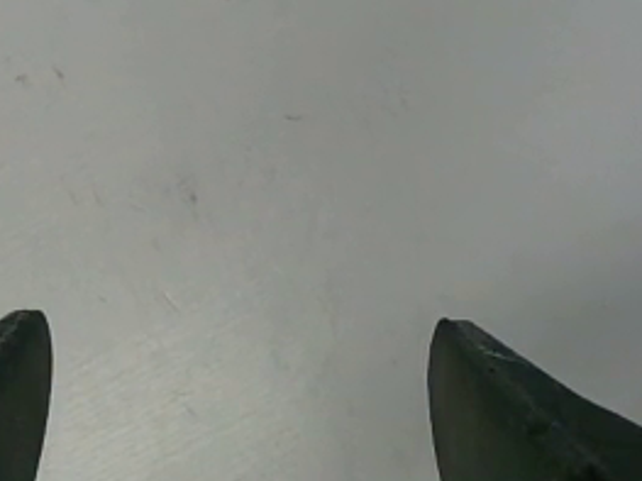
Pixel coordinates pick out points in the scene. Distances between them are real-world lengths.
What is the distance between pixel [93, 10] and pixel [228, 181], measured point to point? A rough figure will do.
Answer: They're about 98 millimeters apart.
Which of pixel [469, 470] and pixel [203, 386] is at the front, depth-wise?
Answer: I'd say pixel [469, 470].
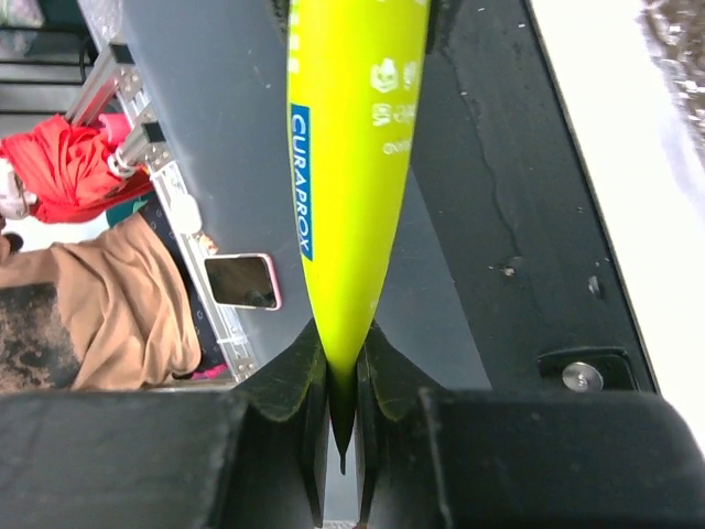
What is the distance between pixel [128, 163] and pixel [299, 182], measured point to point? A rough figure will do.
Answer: They're about 696 millimeters apart.
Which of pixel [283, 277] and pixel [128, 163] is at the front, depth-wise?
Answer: I'd say pixel [283, 277].
